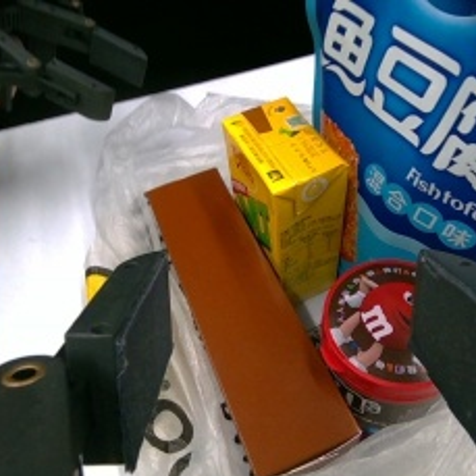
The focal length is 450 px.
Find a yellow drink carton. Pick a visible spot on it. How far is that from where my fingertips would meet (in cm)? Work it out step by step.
Where the fingertips would meet: pixel (288, 275), depth ≈ 11.2 cm
Yellow drink carton: pixel (285, 188), depth ≈ 20.6 cm
Forward = object depth - fingertip depth = 20.6 - 11.2 = 9.4 cm
Right of the fingertips ≈ 0.6 cm
Down from the fingertips ≈ -3.4 cm
Total distance = √(forward² + right² + down²) = √(9.4² + 0.6² + (-3.4)²) = 10.0 cm
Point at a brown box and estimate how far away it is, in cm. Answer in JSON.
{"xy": [250, 321], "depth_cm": 22.4}
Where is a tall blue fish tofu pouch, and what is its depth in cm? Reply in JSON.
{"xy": [447, 115], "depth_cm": 17.1}
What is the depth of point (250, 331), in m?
0.22
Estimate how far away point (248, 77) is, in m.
0.45
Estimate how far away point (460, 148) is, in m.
0.17
